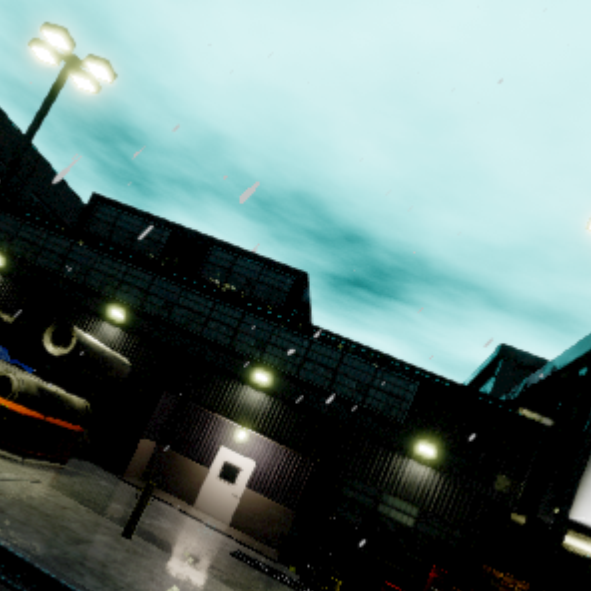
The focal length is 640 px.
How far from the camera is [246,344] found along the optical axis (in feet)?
76.5

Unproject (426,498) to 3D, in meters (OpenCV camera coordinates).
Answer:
(4.05, 6.55, 21.21)

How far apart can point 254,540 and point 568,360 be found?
12.5 metres

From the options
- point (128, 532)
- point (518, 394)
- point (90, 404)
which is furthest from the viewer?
point (518, 394)

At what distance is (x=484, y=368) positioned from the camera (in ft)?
154

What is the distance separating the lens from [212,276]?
27.5m

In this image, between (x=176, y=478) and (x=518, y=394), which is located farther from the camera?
(x=518, y=394)

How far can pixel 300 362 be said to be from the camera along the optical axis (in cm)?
2298

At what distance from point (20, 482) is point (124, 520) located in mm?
3245

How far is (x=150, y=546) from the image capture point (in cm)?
1292

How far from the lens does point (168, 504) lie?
2115 cm

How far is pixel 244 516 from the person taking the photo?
916 inches

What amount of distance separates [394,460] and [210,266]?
1134cm

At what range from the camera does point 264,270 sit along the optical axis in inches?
1078

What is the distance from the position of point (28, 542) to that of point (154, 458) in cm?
1539

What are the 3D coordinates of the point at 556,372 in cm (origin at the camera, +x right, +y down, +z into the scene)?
(915, 281, 2449)

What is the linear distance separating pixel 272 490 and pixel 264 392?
385 centimetres

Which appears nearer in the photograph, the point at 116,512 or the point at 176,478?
the point at 116,512

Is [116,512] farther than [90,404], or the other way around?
[90,404]

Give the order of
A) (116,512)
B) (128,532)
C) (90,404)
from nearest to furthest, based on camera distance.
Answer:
(128,532) < (116,512) < (90,404)

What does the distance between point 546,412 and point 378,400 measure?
30.8ft

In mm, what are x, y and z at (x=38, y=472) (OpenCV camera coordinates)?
(-6598, 4546, 15521)

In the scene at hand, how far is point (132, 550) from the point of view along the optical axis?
464 inches
